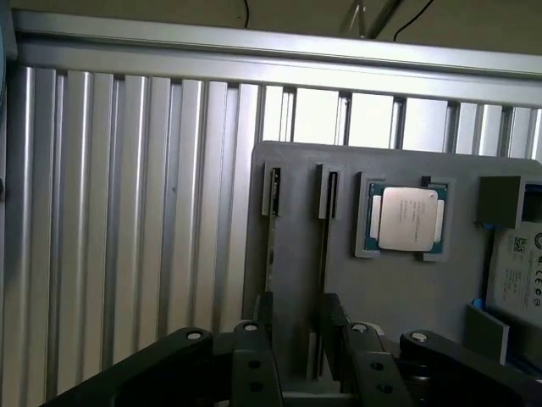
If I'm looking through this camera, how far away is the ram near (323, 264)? 22.6 centimetres
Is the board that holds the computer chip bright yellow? No, the board holding the chip is grey.
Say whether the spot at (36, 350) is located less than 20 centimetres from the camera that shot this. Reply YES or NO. NO
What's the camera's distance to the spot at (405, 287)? 23.9 centimetres
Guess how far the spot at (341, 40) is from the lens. 23.6 centimetres
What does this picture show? A black robot gripper reaches over a grey board holding a computer chip and other parts, which rests on a ridged metal surface.
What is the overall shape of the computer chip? The chip is roughly square.
